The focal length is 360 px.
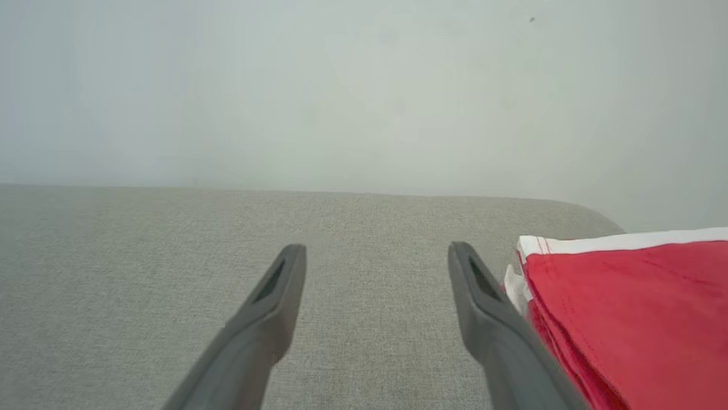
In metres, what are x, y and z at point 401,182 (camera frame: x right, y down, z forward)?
(0.064, -0.038, 0.615)

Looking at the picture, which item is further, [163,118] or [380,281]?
[163,118]

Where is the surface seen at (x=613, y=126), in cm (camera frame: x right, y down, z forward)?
(40.0, -12.8, 55.9)

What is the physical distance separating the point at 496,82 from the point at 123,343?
0.542 meters

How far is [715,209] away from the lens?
617 millimetres

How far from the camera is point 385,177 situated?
2.010 ft

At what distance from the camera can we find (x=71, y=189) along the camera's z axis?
42.9cm

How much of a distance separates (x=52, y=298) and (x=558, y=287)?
356 millimetres

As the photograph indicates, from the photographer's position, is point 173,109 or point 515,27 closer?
point 515,27

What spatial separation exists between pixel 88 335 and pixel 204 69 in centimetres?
41.7

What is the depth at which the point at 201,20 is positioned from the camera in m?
0.520

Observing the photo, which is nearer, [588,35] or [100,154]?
[588,35]

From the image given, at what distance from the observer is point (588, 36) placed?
505mm

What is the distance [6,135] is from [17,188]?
0.263m

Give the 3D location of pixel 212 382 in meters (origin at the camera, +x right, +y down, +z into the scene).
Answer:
(-0.028, 0.032, 0.063)

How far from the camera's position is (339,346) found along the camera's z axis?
23.8cm

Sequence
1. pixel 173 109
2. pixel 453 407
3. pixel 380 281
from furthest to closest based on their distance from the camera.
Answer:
pixel 173 109, pixel 380 281, pixel 453 407

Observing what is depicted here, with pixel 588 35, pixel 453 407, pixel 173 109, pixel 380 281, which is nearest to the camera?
pixel 453 407

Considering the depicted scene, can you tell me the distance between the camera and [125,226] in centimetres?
35.9

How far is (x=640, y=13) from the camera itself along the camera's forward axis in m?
0.487

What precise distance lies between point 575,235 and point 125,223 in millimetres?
479

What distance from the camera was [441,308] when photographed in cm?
27.0

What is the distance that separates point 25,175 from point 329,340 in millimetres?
682
